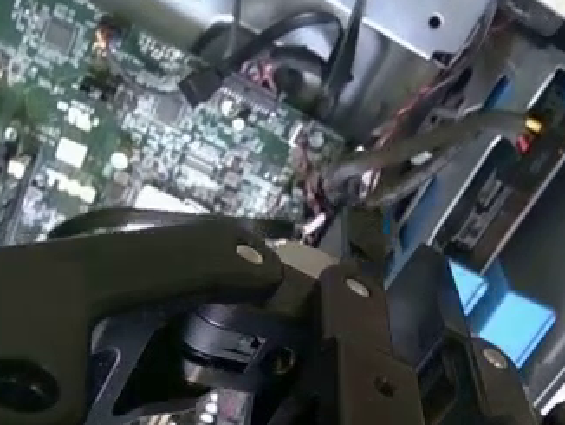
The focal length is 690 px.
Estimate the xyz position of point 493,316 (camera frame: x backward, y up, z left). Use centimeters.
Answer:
(-23.9, -3.7, -7.6)

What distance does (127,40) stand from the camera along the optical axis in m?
0.34

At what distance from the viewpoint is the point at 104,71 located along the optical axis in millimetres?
351

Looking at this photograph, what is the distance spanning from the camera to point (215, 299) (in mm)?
106

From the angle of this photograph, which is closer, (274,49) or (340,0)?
(340,0)

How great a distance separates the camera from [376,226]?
0.478 feet

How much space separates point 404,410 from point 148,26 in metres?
0.30

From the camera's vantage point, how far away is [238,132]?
1.176 feet

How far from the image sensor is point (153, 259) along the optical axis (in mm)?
101

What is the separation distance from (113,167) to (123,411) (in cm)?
28.2

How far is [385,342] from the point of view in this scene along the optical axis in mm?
104

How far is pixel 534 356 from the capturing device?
26.0 cm

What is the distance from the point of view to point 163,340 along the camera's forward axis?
10.4cm

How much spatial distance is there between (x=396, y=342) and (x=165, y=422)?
1.041 feet

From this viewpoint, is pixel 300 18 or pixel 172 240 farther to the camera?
pixel 300 18

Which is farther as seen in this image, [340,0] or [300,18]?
[300,18]

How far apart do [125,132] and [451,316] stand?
266 mm

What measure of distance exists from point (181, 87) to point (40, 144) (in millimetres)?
91

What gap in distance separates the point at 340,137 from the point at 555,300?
141 mm

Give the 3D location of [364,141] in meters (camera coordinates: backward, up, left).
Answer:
(-0.367, 0.037, -0.044)

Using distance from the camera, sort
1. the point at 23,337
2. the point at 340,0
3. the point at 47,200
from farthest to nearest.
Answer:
the point at 47,200 > the point at 340,0 > the point at 23,337

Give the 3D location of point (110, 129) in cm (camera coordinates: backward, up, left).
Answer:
(-36.2, 4.1, 8.5)

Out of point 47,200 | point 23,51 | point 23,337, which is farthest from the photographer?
point 47,200
